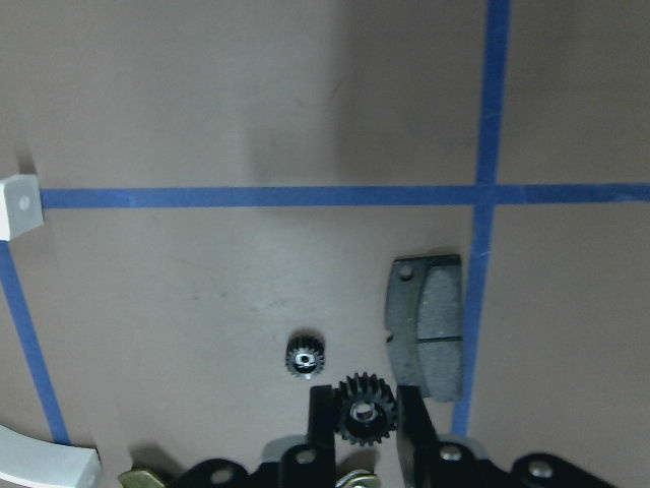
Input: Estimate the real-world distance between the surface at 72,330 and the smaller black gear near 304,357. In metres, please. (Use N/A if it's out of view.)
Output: 0.127m
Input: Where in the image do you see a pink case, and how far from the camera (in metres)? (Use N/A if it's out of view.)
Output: N/A
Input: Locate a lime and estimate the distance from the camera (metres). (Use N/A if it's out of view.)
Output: N/A
